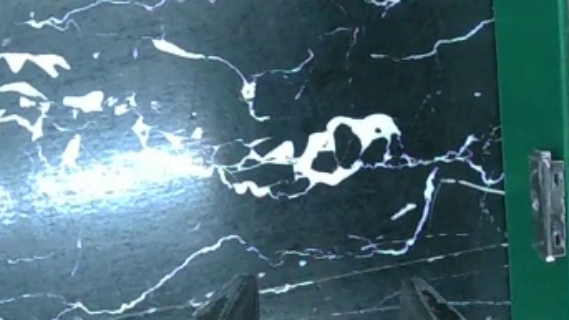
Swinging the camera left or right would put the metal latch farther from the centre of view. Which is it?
left
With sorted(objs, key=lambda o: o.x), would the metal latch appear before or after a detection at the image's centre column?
after
